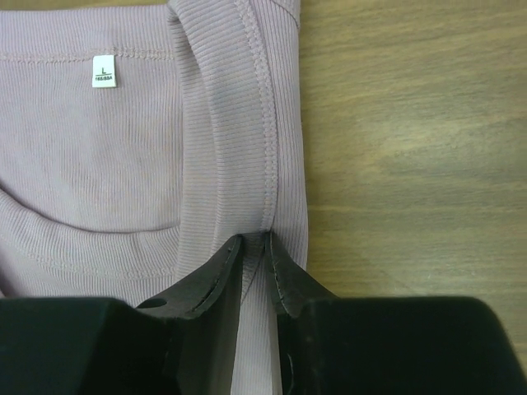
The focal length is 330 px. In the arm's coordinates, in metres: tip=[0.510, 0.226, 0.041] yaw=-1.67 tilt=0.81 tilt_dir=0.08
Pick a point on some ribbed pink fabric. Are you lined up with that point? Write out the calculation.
Ribbed pink fabric: pixel (128, 180)
Going straight down, the gripper lands at: (254, 241)
Gap right in the image ≈ -0.067 m
Gap up in the image ≈ 0.027 m
Image right, in the arm's axes = (cos(yaw), sin(yaw)) = (cos(-1.67), sin(-1.67)) = (-0.099, -0.995)
Image up, in the arm's axes = (-sin(yaw), cos(yaw)) = (0.995, -0.099)
Move = gap right · image right + gap up · image up = -0.067 · (-0.099, -0.995) + 0.027 · (0.995, -0.099) = (0.033, 0.064) m
New position = tip + move = (0.510, 0.226) + (0.033, 0.064) = (0.543, 0.290) m
Distance to move = √(0.033² + 0.064²) = 0.072 m
Lined up (within 0.02 m)? 0.072 ≥ 0.02, so no
